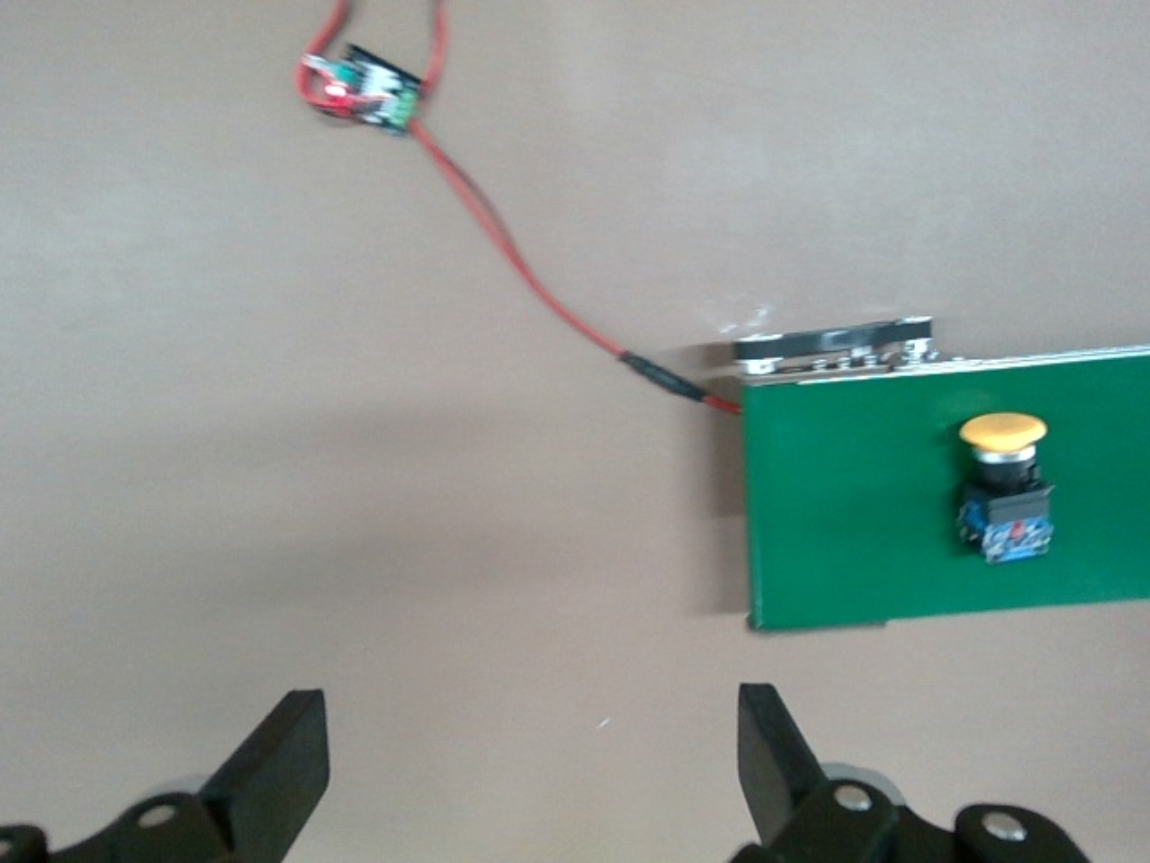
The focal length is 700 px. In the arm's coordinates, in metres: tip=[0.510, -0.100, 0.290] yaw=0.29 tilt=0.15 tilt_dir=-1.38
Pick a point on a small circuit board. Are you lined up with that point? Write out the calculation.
Small circuit board: pixel (365, 90)
Where the gripper would land: (571, 427)
Offset right in the picture ≈ -0.116 m
Offset up in the picture ≈ 0.206 m
Picture right, in the arm's axes = (cos(yaw), sin(yaw)) = (cos(0.29), sin(0.29)) = (0.958, 0.286)
Picture up, in the arm's axes = (-sin(yaw), cos(yaw)) = (-0.286, 0.958)
Move = offset right × picture right + offset up × picture up = -0.116 × (0.958, 0.286) + 0.206 × (-0.286, 0.958) = (-0.170, 0.164) m
Goal = tip + move = (0.510, -0.100) + (-0.170, 0.164) = (0.340, 0.064) m
Distance to move = √((-0.170)² + 0.164²) = 0.236 m
Lined up (within 0.02 m)? 0.236 ≥ 0.02, so no
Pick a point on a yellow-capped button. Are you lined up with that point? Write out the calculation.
Yellow-capped button: pixel (1003, 484)
Where the gripper would land: (571, 427)
Offset right in the picture ≈ 0.238 m
Offset up in the picture ≈ -0.017 m
Picture right, in the arm's axes = (cos(yaw), sin(yaw)) = (cos(0.29), sin(0.29)) = (0.958, 0.286)
Picture up, in the arm's axes = (-sin(yaw), cos(yaw)) = (-0.286, 0.958)
Move = offset right × picture right + offset up × picture up = 0.238 × (0.958, 0.286) + (-0.017) × (-0.286, 0.958) = (0.233, 0.052) m
Goal = tip + move = (0.510, -0.100) + (0.233, 0.052) = (0.743, -0.048) m
Distance to move = √(0.233² + 0.052²) = 0.239 m
Lined up (within 0.02 m)? 0.239 ≥ 0.02, so no
